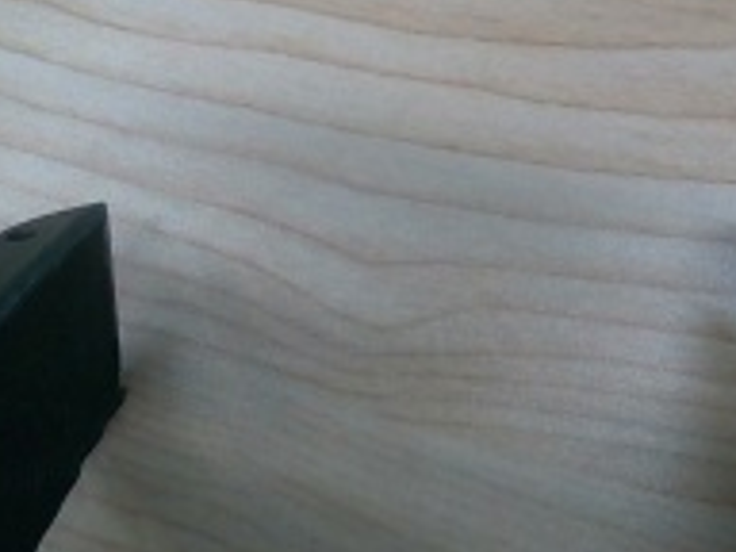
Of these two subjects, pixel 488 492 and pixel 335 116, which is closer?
pixel 488 492

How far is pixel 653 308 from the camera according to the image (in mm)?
108

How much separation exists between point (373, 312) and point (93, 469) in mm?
39

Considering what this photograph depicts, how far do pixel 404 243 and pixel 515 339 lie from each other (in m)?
0.019

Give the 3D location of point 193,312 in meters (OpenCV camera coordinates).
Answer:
(-0.022, 0.005, 0.108)

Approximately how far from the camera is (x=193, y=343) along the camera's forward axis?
0.348 ft

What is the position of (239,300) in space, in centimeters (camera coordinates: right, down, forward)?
(-1.7, 0.3, 10.8)

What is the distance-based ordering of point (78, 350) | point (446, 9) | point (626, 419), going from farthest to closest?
point (446, 9) → point (626, 419) → point (78, 350)

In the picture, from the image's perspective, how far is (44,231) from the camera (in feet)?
0.272

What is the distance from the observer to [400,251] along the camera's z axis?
111mm

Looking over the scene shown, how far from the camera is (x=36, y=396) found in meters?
0.074

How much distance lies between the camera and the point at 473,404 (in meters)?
0.103

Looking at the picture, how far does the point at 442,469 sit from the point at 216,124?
5.7 cm

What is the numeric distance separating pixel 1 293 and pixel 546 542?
64 millimetres

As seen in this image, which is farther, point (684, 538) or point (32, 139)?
point (32, 139)

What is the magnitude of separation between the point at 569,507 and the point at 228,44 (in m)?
0.081

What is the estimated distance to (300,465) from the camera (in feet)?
0.329

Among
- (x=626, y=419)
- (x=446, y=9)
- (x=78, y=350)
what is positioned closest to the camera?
(x=78, y=350)

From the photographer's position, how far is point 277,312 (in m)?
0.108

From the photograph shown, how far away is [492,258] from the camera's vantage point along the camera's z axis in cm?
11.0

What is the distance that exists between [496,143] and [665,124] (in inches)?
0.97

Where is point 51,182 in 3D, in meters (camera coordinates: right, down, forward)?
(-0.044, -0.013, 0.116)
